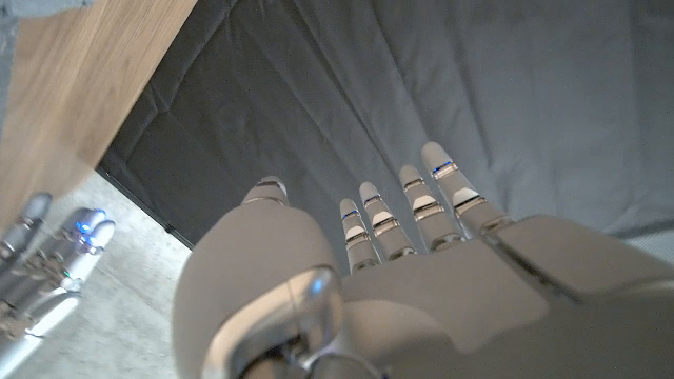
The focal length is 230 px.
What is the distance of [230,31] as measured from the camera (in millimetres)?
429

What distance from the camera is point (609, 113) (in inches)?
14.61

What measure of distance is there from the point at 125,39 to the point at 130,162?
41.5 cm

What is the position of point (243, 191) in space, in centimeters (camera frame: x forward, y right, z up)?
(62.1, -25.1, 2.4)

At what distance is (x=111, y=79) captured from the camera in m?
0.44

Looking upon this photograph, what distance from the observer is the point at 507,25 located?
0.34 metres

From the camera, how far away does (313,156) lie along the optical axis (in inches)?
20.46

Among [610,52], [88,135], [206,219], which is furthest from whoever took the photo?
[206,219]

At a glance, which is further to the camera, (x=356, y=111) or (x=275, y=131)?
(x=275, y=131)

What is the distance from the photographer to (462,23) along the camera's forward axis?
355 millimetres

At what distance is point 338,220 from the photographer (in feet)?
1.97

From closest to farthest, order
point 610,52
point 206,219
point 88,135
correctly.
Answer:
point 610,52
point 88,135
point 206,219

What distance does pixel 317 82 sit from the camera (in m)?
0.44

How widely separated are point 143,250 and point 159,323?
9.95 inches

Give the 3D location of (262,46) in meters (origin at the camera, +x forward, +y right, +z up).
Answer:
(0.430, -0.139, 0.261)

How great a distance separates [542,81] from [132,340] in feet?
4.07

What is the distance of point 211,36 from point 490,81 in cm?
50.5

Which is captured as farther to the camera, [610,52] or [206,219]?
[206,219]

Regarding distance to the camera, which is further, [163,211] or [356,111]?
[163,211]

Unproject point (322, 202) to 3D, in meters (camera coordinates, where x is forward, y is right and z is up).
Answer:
(0.581, -0.038, -0.004)

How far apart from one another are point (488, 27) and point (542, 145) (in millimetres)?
213

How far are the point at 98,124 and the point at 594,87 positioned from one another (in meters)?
0.96

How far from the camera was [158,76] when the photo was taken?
1.694 feet
